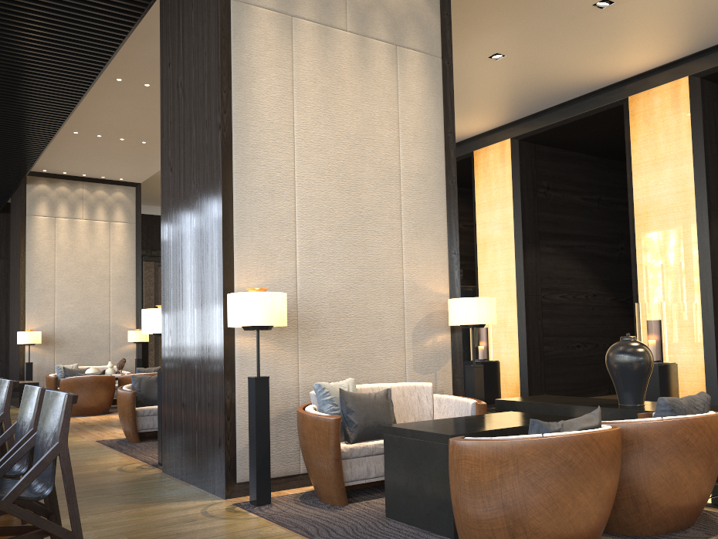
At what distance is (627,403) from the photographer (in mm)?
4613

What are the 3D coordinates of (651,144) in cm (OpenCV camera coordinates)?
(377, -162, 891)

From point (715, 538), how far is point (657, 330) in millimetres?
5260

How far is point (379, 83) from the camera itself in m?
5.47

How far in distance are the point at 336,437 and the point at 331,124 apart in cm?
235

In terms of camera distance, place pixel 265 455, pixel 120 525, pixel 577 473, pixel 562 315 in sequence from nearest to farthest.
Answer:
pixel 577 473 → pixel 120 525 → pixel 265 455 → pixel 562 315

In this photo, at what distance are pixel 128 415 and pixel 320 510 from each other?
373 centimetres

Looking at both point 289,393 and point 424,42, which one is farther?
point 424,42

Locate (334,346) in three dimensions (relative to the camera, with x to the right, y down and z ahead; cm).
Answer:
(-18, 56, 498)

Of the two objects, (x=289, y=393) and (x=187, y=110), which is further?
(x=187, y=110)

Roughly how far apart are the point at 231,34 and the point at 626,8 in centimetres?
453

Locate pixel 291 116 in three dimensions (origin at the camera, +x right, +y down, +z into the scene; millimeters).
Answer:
(-487, -1102, 4977)

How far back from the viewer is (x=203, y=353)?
187 inches

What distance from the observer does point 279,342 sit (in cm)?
473

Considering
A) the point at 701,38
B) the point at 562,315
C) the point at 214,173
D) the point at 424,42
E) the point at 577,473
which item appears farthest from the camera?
the point at 562,315

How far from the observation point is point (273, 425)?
4639 millimetres

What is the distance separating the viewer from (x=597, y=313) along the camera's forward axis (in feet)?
38.1

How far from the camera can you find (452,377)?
5.60m

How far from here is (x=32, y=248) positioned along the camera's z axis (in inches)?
477

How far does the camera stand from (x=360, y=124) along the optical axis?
17.5 feet

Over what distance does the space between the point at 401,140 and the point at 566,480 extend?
3402 millimetres

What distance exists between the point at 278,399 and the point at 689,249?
19.8 ft

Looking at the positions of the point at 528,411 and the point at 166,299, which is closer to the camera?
the point at 528,411
